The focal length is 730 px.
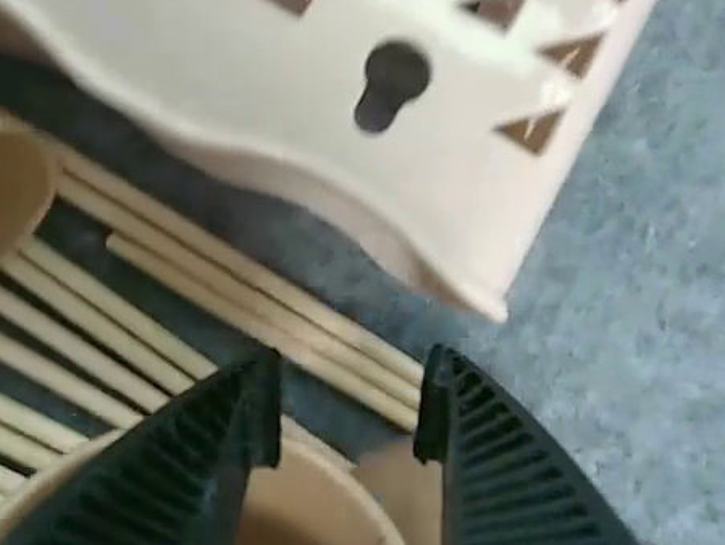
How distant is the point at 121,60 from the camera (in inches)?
4.93

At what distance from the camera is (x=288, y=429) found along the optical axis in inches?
7.63

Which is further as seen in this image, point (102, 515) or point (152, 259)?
point (152, 259)

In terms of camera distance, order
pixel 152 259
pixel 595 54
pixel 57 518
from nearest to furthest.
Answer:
pixel 57 518 → pixel 595 54 → pixel 152 259

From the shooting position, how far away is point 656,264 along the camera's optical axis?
20.5 cm

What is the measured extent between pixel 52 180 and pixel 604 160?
14.5cm

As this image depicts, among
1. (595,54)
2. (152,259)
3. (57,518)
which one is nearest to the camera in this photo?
(57,518)

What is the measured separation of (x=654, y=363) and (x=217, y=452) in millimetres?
145

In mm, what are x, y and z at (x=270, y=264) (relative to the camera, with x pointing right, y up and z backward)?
(-25, 2, -195)

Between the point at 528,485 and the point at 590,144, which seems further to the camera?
the point at 590,144

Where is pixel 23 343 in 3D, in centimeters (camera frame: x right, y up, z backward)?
(-8.9, -1.9, -18.9)

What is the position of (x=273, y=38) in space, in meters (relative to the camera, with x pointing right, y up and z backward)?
(-0.016, 0.042, -0.129)

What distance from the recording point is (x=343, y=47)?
130mm

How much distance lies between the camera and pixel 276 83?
128mm

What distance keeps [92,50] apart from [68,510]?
7.8 centimetres

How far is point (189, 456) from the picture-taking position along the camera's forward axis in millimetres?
99

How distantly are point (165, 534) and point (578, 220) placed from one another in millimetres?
150

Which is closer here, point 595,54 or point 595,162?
point 595,54

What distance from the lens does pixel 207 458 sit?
0.328 feet

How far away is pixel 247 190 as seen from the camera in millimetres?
194

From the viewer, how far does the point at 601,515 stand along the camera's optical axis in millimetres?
92

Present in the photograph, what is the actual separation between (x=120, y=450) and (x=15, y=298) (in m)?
0.107

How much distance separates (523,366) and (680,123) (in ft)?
0.262
